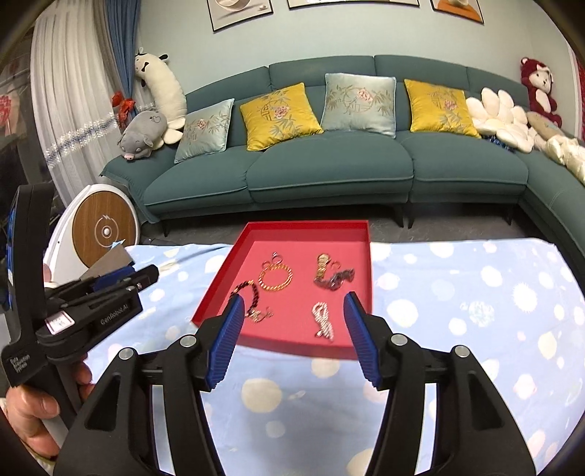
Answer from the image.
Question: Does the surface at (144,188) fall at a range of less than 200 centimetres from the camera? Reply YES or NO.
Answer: YES.

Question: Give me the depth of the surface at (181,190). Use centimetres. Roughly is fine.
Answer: 102 centimetres.

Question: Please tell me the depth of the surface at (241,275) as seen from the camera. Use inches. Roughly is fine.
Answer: 16 inches.

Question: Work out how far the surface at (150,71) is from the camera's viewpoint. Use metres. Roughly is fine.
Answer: 1.18 metres.

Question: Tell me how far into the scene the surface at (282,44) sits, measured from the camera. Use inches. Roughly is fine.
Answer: 44 inches.

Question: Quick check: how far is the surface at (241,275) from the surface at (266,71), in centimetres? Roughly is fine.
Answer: 144 centimetres.

